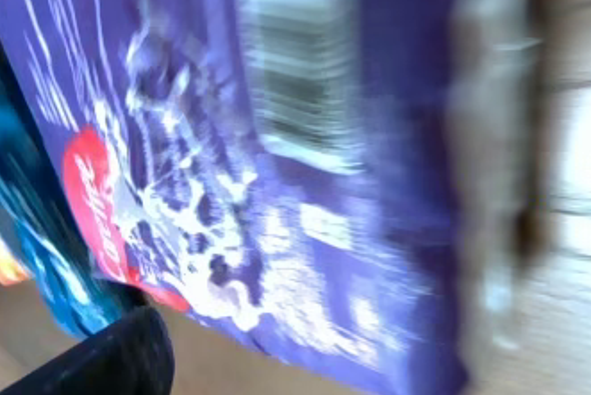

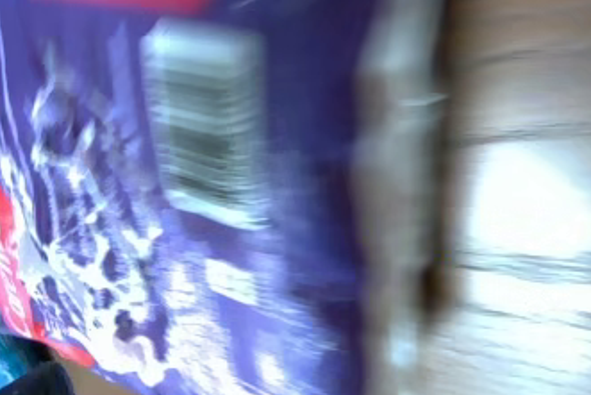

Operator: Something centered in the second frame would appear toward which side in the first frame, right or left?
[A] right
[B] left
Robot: A
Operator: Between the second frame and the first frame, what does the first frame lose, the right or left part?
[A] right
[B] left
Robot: A
